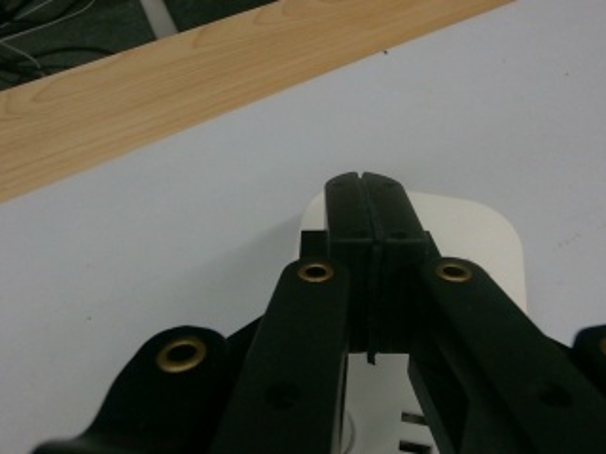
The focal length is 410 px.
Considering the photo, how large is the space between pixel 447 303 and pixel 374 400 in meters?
0.044

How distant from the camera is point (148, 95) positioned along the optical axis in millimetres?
231

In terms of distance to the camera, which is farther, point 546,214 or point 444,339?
point 546,214

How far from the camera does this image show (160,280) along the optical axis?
0.153m

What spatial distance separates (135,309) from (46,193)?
70mm

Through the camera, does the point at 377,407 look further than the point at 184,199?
No

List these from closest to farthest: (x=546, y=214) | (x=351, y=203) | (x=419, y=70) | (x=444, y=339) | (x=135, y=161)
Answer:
(x=444, y=339) → (x=351, y=203) → (x=546, y=214) → (x=135, y=161) → (x=419, y=70)

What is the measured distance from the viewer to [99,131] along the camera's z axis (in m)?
0.219

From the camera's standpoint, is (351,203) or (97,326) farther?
(97,326)

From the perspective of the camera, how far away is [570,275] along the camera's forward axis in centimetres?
14.6

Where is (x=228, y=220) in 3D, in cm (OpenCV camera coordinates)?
(-2.9, -0.3, 16.5)

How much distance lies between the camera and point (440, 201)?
12.9 cm

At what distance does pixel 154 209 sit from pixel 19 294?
2.17 inches

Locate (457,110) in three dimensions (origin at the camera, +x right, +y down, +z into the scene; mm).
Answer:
(74, -56, 191)

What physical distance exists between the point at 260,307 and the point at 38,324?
7.7 cm

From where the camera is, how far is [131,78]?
0.784ft

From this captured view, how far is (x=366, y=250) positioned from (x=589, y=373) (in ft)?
0.128

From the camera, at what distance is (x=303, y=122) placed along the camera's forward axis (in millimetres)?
192

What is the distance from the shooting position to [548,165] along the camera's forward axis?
0.172 metres

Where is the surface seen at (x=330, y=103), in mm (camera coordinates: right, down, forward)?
(14, -60, 197)

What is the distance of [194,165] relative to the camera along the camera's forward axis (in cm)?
18.0

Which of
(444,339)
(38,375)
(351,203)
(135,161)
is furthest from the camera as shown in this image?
(135,161)

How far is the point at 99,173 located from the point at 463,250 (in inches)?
5.93
